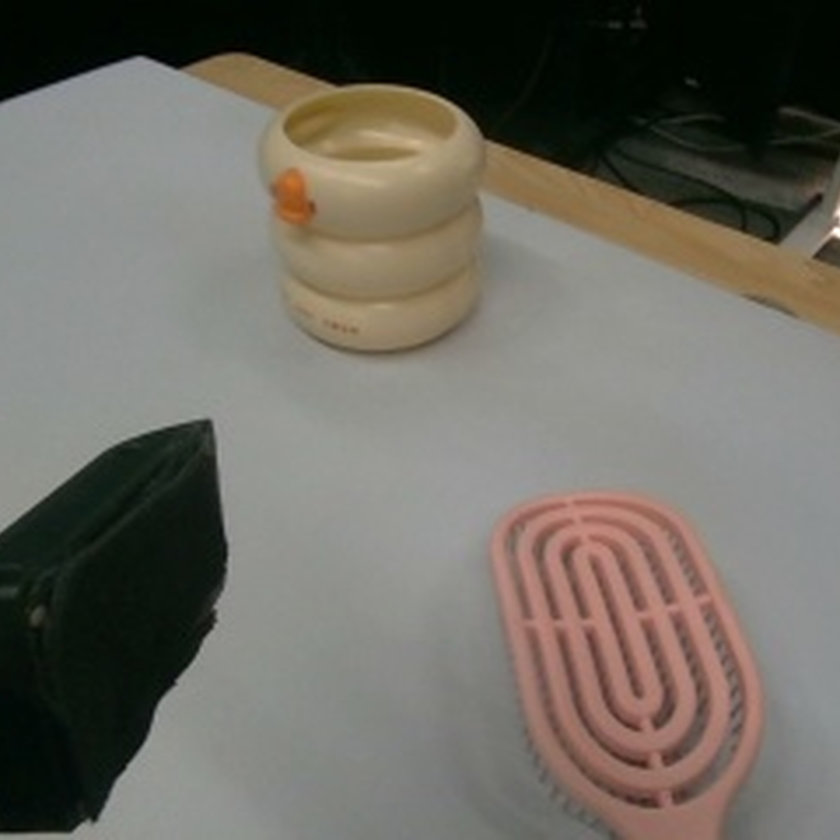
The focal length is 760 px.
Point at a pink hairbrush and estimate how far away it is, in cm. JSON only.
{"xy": [635, 666], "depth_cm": 23.2}
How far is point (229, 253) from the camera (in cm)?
43.8
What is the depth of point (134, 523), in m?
0.071
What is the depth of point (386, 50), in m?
1.504
